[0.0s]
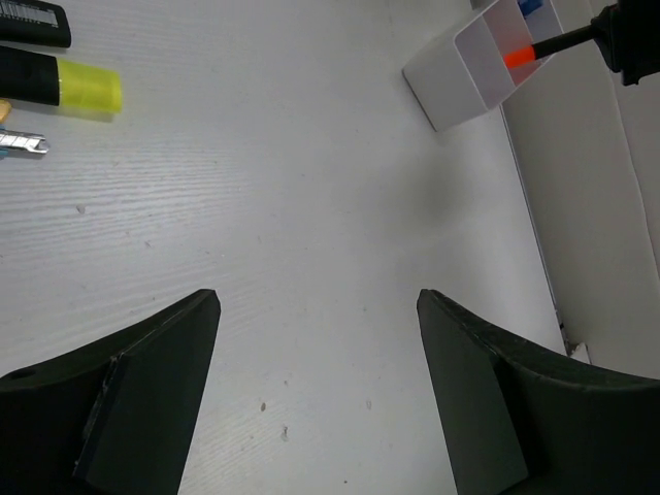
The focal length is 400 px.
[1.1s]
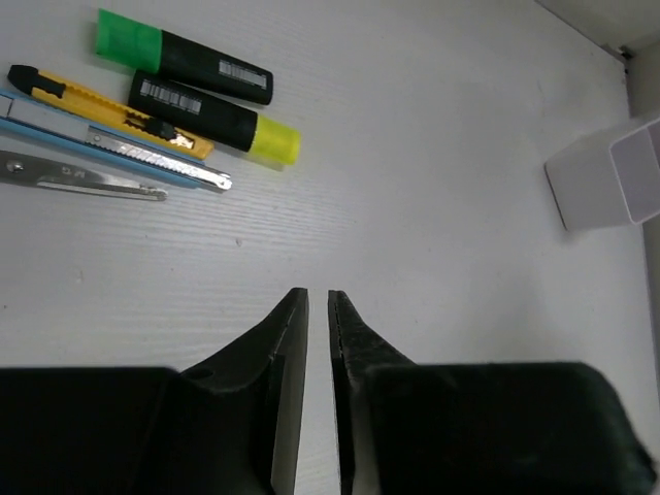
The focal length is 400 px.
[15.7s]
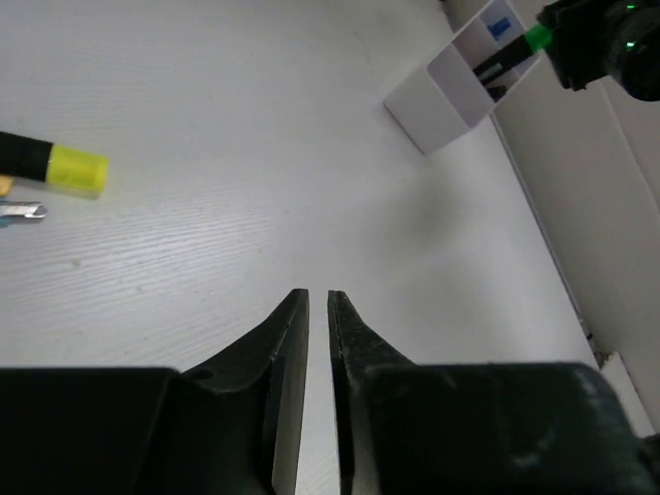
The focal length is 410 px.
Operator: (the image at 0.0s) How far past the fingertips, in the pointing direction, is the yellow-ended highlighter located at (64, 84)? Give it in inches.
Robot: 5.1
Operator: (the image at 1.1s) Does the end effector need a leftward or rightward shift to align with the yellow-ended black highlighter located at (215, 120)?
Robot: left
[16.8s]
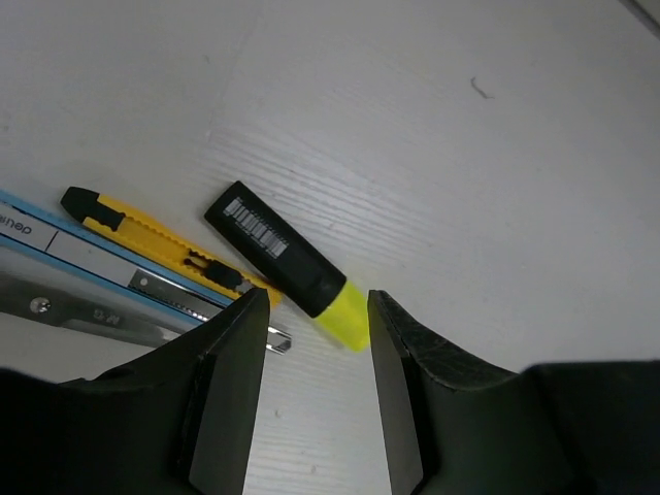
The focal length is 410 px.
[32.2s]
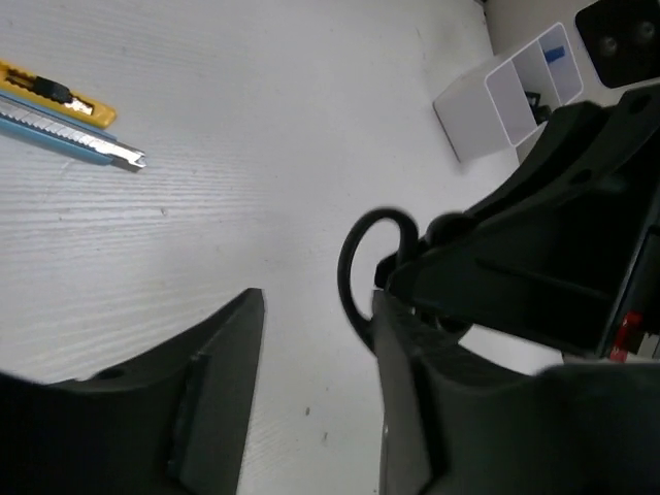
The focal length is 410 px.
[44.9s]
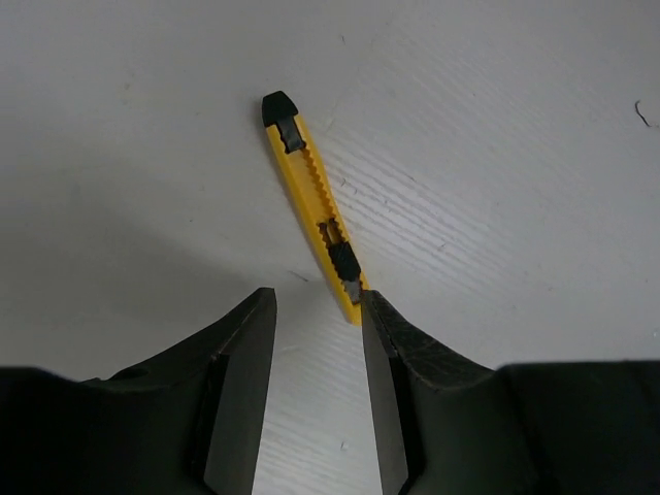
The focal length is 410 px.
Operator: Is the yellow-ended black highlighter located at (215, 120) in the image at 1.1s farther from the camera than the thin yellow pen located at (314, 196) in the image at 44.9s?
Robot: yes
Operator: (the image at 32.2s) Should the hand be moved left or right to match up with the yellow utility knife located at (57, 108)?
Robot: left
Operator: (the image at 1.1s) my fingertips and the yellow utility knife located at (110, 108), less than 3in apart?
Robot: no
